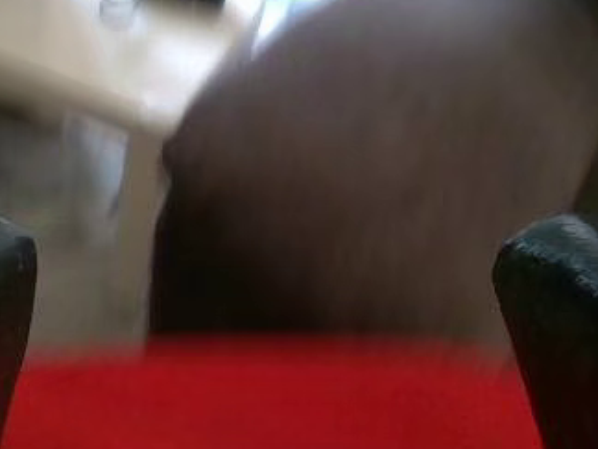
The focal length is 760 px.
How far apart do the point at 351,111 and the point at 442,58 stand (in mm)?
114

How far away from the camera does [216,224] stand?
1.512ft

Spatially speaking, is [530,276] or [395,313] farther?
[395,313]

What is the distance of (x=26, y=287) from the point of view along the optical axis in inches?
3.81

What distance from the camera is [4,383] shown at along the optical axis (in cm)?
8.9

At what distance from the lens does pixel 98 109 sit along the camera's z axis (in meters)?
0.770

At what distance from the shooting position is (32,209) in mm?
1069

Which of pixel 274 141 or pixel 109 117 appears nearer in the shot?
pixel 274 141

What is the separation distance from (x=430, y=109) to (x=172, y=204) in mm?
180

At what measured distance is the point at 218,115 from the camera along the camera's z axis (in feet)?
1.520

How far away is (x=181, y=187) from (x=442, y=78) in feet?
0.655

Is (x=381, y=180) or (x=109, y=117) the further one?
(x=109, y=117)

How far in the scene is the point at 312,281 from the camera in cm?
44.4

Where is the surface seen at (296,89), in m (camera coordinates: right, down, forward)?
(-0.003, -0.086, 0.476)

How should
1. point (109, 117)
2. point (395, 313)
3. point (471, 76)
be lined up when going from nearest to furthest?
point (395, 313) → point (471, 76) → point (109, 117)

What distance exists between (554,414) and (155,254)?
493mm

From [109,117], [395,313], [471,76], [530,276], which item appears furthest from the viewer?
[109,117]

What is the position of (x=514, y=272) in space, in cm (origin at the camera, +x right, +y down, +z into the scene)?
(2.8, 0.6, 10.3)

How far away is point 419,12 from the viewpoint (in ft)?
1.953

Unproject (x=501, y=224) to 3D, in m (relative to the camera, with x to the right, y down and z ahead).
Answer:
(0.127, 0.000, 0.495)

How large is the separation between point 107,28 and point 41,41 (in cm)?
8.0

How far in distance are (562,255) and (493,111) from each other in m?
0.469

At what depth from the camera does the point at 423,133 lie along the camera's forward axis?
48.3cm
